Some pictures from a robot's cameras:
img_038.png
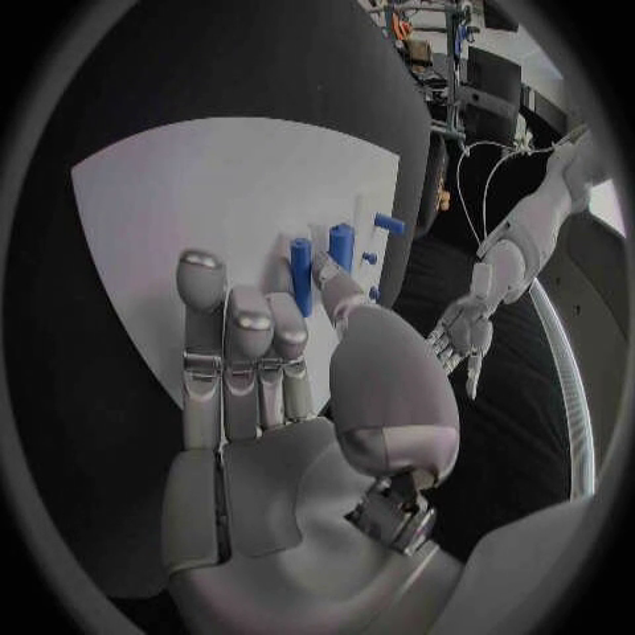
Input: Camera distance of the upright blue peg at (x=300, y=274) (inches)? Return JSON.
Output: {"value_in": 5.3}
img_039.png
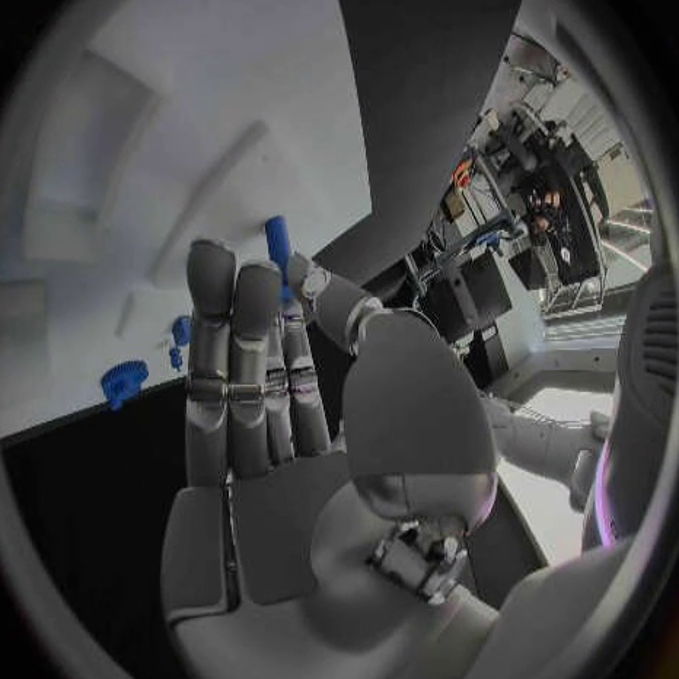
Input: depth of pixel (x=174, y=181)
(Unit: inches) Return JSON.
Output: {"value_in": 2.4}
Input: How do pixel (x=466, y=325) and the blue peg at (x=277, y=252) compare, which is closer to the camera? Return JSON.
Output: {"value": "blue peg at (x=277, y=252)"}
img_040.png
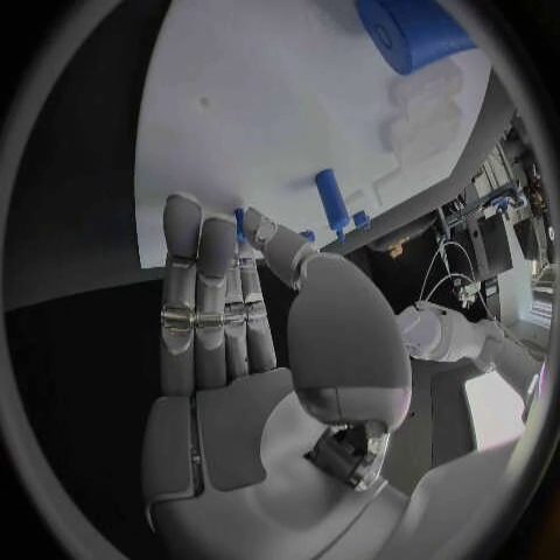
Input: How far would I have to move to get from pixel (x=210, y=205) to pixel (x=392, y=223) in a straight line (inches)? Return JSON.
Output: {"value_in": 21.8}
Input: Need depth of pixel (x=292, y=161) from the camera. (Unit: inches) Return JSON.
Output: {"value_in": 4.2}
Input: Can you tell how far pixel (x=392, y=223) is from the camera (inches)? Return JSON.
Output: {"value_in": 16.8}
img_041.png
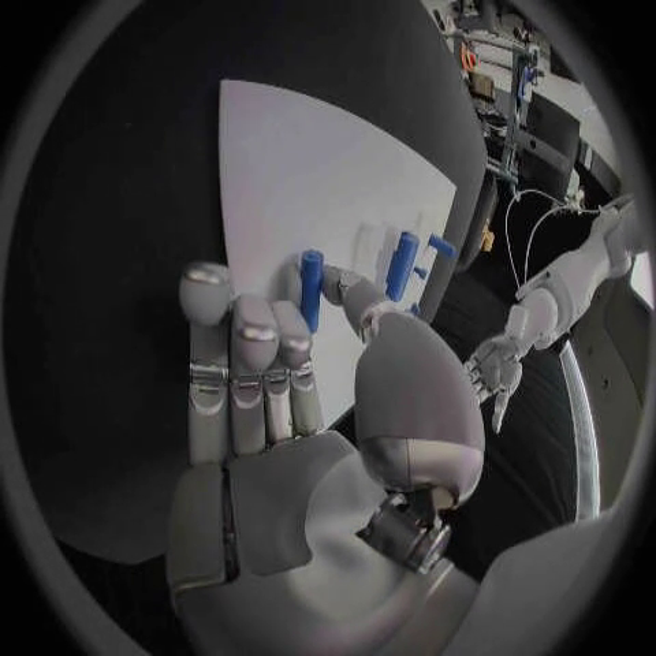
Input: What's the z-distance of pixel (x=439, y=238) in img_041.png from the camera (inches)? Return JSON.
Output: {"value_in": 9.2}
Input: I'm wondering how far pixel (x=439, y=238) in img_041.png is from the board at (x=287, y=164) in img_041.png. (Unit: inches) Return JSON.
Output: {"value_in": 9.8}
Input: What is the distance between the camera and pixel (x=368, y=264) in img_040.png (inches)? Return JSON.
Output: {"value_in": 96.7}
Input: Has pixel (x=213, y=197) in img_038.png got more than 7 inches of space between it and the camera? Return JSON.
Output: {"value": false}
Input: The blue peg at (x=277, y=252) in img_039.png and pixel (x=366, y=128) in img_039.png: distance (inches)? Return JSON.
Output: {"value_in": 3.7}
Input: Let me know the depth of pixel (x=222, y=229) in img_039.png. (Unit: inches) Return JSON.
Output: {"value_in": 4.2}
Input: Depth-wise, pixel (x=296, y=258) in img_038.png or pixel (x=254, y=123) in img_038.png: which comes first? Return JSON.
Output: {"value": "pixel (x=254, y=123) in img_038.png"}
